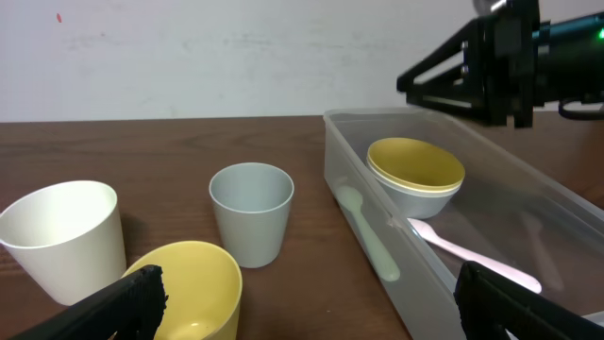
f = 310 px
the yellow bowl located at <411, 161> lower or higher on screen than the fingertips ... Higher.
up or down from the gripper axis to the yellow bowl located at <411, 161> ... Down.
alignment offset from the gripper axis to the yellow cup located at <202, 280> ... Left 7.7 centimeters, down 10.4 centimeters.
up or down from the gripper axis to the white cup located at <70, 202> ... Down.
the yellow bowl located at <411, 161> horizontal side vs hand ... Right.
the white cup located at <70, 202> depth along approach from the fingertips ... 15.6 centimeters.
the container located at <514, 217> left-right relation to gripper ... Right.
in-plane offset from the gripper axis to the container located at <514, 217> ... Right 23.0 centimeters, down 12.0 centimeters.
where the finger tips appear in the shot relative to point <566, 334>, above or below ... Above.
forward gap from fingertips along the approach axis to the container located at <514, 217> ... 20.5 centimeters.
